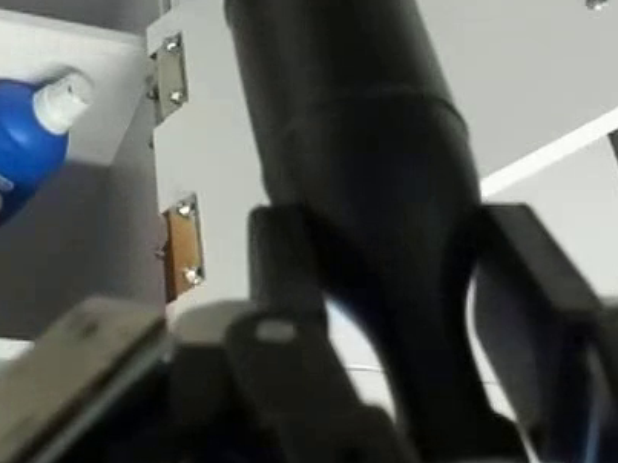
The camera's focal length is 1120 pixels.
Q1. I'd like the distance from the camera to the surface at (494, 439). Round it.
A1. ~14 centimeters.

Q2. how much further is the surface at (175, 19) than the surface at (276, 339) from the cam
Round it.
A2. ~41 centimeters.

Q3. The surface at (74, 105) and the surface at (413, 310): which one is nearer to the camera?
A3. The surface at (413, 310).

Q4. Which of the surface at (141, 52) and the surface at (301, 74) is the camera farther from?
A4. The surface at (141, 52).

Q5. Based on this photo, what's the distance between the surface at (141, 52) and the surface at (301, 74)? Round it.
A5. ~39 centimeters.

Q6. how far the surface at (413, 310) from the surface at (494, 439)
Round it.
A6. ~2 centimeters.

